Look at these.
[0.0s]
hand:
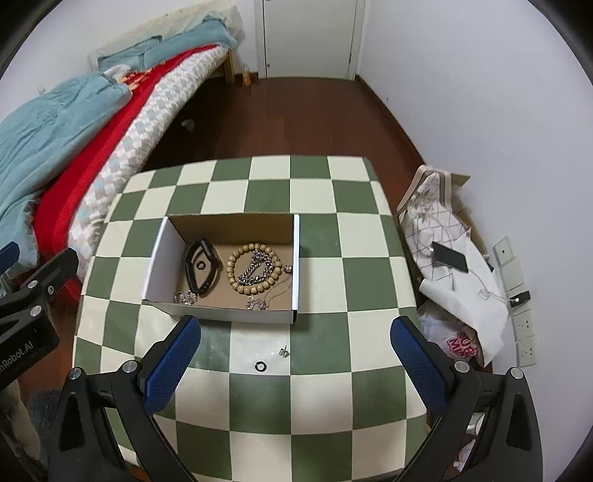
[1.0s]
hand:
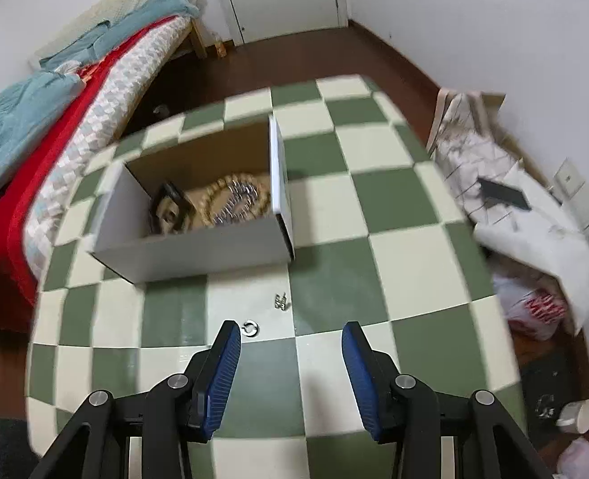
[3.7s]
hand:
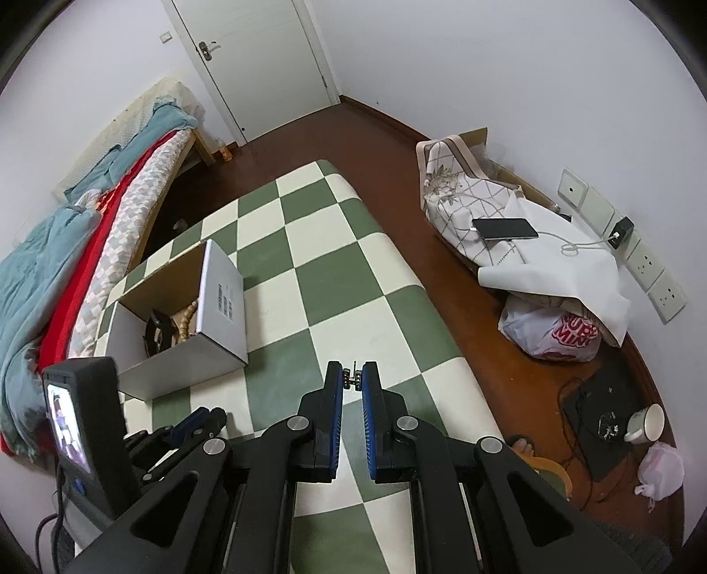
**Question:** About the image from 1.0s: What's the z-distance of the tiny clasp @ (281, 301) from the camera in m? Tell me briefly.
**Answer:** It's about 0.227 m away.

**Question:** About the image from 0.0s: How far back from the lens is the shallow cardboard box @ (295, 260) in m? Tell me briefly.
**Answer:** Roughly 0.246 m.

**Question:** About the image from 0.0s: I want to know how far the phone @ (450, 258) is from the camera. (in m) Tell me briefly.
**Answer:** Its depth is about 0.602 m.

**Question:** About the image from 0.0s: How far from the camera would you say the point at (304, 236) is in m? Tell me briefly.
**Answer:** It's roughly 0.346 m from the lens.

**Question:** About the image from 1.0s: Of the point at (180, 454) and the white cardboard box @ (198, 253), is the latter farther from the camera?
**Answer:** yes

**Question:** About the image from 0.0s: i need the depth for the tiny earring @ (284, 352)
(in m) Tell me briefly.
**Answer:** 0.265 m from the camera.

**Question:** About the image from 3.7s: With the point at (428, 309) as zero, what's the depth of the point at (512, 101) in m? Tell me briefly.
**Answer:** Close to 0.262 m.

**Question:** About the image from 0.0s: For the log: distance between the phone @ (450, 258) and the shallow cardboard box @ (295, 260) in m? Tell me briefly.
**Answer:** About 0.607 m.

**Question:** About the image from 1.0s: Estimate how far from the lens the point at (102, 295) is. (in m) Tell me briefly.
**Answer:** It's about 0.260 m away.

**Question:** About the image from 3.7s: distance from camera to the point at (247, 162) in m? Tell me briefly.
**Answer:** Roughly 1.638 m from the viewpoint.

